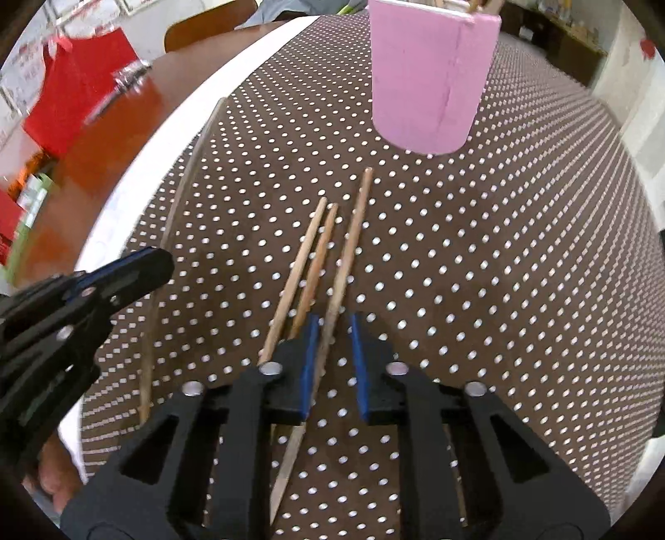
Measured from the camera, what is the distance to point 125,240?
173 millimetres

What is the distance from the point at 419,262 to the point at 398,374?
0.078 meters

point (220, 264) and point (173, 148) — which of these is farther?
point (173, 148)

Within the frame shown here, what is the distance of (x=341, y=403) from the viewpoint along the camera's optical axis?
0.115m

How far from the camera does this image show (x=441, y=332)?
124 millimetres

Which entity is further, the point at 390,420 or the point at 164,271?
the point at 164,271

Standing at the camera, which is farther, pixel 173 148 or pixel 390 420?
pixel 173 148

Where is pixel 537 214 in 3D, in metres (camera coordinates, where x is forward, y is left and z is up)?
(0.142, -0.150, 0.031)

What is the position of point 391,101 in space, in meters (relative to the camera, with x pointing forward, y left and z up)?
(0.142, -0.038, 0.101)

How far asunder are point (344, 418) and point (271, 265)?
0.095 meters

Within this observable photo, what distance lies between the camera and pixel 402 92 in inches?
5.10

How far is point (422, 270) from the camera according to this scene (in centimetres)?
13.8

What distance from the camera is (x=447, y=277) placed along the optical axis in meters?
0.134

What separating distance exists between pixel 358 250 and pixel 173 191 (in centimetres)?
16.5

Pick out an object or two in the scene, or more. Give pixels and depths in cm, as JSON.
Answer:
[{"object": "pink cup", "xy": [432, 79], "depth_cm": 10.6}]

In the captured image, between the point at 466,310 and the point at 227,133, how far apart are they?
23.8 centimetres

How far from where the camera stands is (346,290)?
13.9cm

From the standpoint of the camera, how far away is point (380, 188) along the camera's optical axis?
0.531ft
